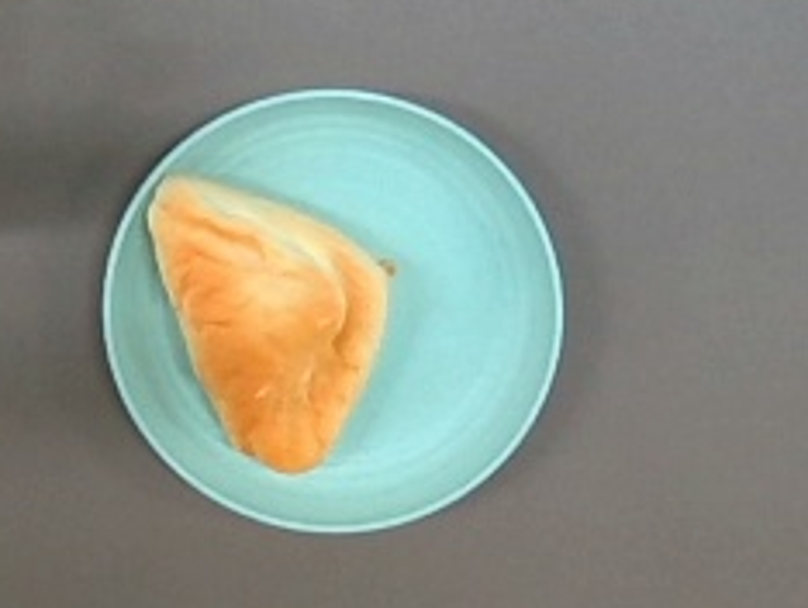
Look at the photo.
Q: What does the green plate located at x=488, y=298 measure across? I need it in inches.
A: About 8.0 inches across.
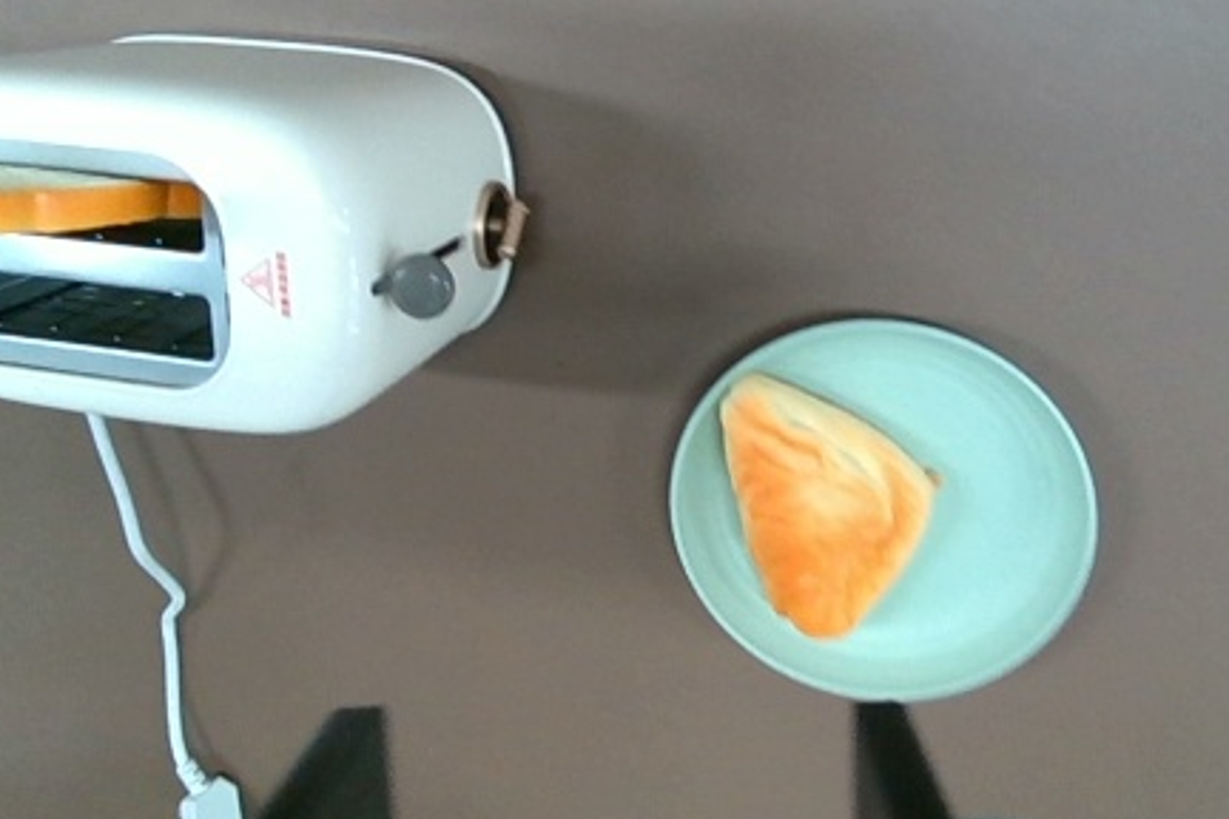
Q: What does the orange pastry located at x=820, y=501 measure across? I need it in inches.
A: About 4.2 inches across.
